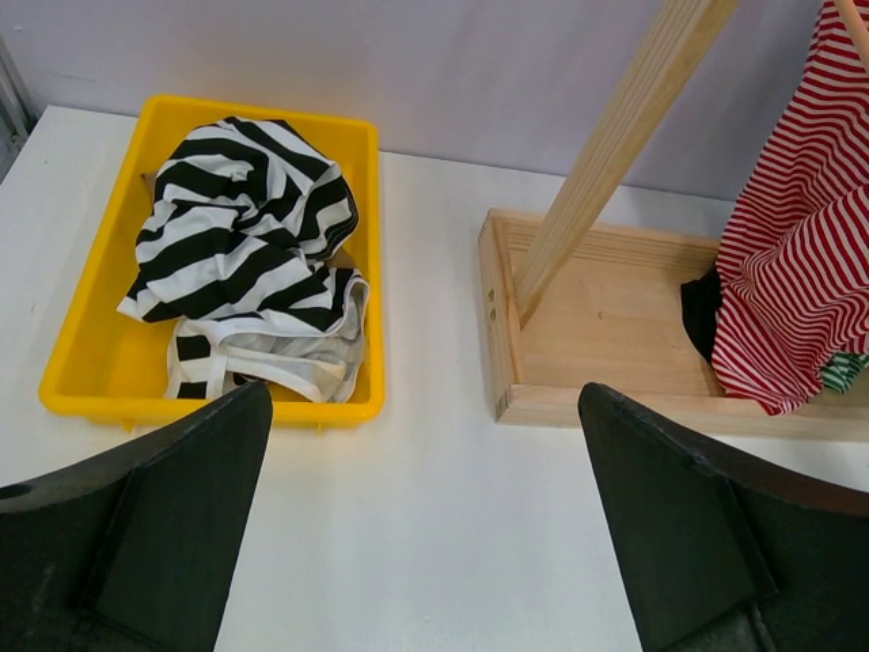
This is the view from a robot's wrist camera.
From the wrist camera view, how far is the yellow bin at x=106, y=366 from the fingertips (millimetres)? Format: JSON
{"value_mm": 400}
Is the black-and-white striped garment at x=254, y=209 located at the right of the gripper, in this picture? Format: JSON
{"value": false}
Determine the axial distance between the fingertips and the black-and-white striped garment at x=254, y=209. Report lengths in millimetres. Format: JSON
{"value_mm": 275}
